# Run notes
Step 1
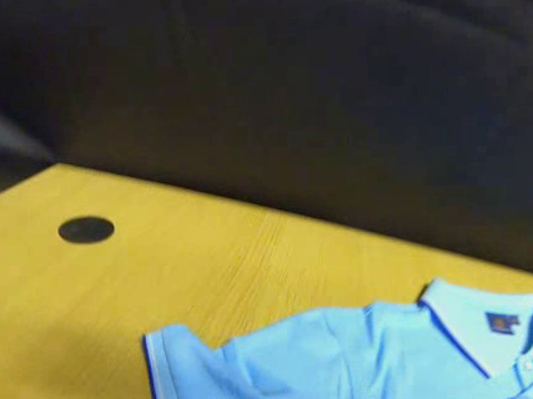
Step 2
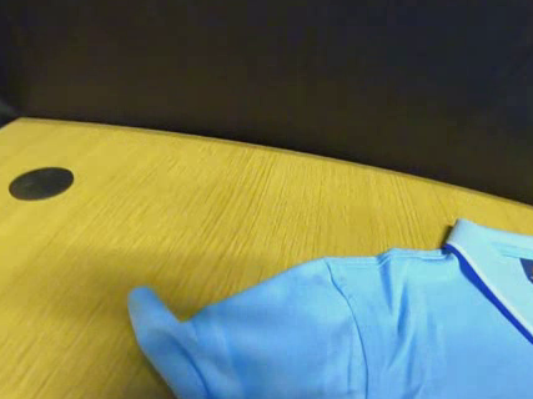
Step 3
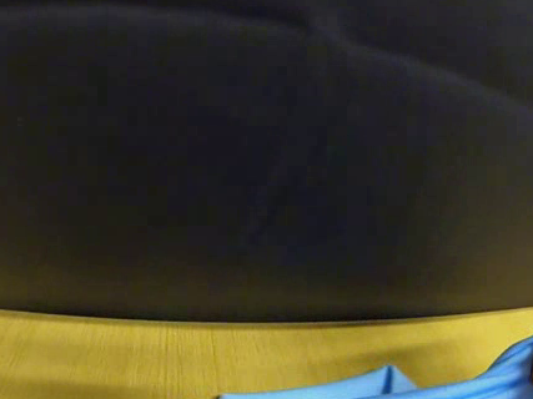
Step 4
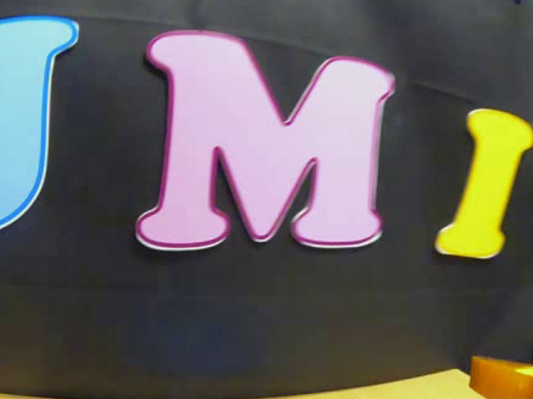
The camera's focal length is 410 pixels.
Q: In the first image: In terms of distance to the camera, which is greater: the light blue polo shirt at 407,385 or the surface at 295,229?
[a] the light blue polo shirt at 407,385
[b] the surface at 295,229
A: [b]
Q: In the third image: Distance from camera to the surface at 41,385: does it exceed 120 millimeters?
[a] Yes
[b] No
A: [a]
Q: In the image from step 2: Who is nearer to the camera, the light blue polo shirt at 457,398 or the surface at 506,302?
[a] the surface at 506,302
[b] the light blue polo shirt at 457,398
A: [b]
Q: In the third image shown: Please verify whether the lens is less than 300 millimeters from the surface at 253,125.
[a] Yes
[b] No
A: [a]
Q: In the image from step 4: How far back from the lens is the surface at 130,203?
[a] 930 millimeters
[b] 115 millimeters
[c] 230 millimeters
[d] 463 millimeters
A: [d]
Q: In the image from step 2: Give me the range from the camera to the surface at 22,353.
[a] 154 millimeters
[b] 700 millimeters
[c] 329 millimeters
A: [a]
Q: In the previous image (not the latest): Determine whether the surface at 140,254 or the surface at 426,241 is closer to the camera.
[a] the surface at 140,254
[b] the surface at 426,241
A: [a]
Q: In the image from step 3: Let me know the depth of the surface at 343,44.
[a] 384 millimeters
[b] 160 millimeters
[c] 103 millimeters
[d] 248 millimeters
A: [b]
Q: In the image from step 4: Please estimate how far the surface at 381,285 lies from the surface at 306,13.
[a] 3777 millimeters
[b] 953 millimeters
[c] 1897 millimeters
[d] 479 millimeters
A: [d]
